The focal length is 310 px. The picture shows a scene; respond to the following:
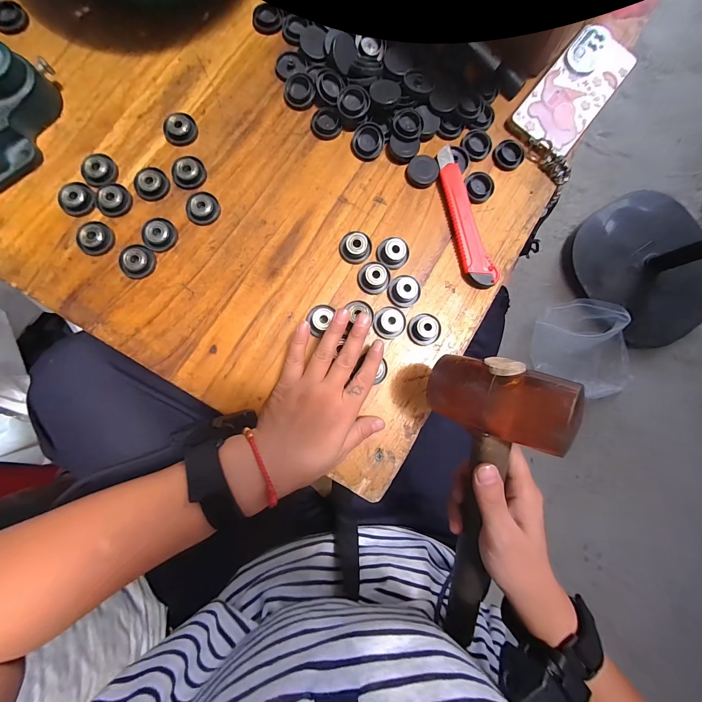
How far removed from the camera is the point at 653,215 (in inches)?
35.38

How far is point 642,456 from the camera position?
1.123 metres

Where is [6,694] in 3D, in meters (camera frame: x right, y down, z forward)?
(-0.195, 0.194, 0.173)

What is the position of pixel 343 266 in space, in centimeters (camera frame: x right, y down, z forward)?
(-0.8, -8.8, 31.9)

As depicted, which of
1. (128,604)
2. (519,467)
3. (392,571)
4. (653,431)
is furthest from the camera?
(653,431)

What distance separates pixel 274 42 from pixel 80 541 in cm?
49.0

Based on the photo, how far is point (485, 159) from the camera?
344 millimetres

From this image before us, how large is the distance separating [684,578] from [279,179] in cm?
176.8

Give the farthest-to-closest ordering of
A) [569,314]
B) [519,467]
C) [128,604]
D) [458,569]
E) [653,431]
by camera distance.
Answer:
[653,431] → [569,314] → [128,604] → [458,569] → [519,467]

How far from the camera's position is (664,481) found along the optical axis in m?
1.084

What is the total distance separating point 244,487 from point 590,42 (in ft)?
1.971

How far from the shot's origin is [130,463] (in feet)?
0.992

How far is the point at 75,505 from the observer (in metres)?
0.206

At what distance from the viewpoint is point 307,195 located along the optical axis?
0.325 metres

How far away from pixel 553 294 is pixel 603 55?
621mm

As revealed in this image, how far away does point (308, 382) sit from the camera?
0.262 meters

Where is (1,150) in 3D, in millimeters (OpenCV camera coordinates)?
(-325, -187, 284)

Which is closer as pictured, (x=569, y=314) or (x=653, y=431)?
(x=569, y=314)

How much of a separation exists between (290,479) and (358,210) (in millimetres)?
272

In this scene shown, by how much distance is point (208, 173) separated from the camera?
1.038 feet

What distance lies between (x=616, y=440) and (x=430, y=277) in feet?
4.447

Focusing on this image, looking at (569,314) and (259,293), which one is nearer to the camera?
(259,293)

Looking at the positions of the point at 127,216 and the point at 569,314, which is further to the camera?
the point at 569,314
